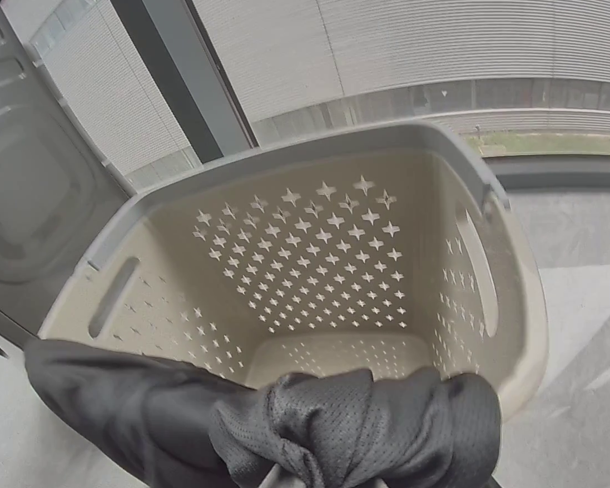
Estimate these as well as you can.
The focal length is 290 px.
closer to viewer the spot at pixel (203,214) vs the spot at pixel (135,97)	The spot at pixel (203,214)
